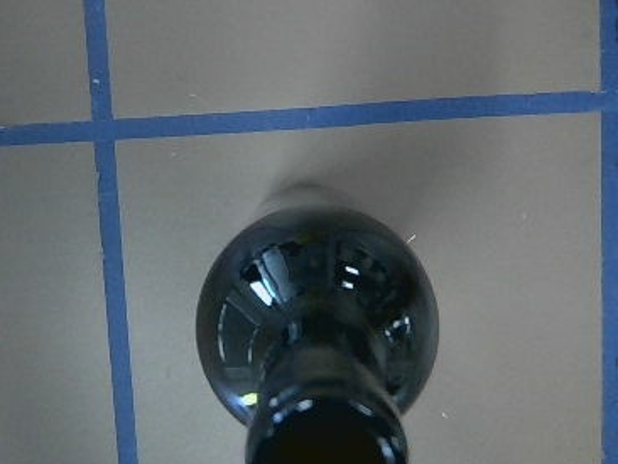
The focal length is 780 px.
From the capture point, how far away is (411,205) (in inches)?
14.80

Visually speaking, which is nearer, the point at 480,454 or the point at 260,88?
the point at 260,88

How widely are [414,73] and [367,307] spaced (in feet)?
0.608

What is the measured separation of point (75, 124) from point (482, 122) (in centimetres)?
19.5

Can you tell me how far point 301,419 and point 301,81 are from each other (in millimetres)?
256

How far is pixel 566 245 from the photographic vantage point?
1.240ft

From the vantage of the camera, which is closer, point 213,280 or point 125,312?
point 213,280

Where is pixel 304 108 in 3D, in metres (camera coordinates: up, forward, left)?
(0.059, 0.370, 0.002)

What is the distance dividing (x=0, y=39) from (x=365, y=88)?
176mm

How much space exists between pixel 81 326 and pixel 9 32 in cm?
14.7

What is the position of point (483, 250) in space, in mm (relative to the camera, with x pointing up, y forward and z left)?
(-9, 379, -84)

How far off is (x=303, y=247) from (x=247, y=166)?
16.1 cm

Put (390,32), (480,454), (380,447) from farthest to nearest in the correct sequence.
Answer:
(480,454) > (390,32) > (380,447)

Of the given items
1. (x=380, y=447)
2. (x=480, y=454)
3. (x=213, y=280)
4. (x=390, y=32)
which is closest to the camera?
(x=380, y=447)

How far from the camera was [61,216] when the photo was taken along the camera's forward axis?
0.379m

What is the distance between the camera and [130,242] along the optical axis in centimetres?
38.0

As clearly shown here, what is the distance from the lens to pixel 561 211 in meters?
0.376

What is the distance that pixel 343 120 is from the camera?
0.370 metres

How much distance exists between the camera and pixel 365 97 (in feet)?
1.211

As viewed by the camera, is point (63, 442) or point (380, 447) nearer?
point (380, 447)

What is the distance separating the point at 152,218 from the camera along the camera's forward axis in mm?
378

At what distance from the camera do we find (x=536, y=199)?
375 millimetres

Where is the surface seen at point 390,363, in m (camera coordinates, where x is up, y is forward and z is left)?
(-0.036, 0.217, -0.022)
